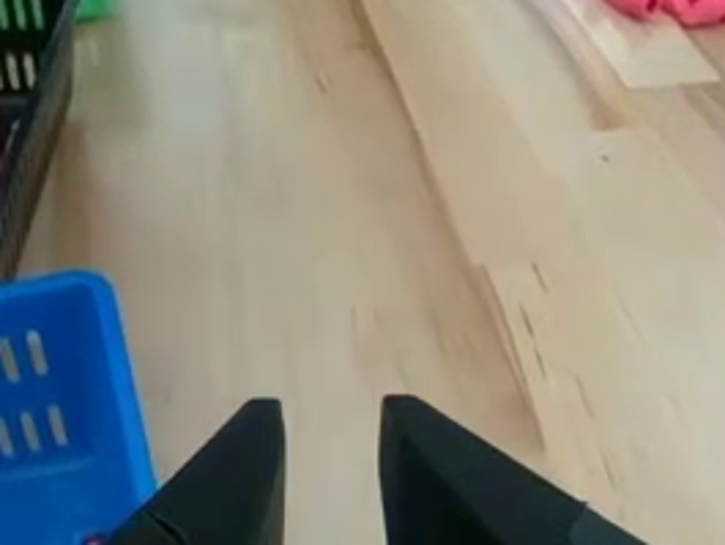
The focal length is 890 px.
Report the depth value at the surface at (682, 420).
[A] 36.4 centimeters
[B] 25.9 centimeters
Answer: B
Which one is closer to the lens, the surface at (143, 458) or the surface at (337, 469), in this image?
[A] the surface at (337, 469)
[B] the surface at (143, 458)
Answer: B
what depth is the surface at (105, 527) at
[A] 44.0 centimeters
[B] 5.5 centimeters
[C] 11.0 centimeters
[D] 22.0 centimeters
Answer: D
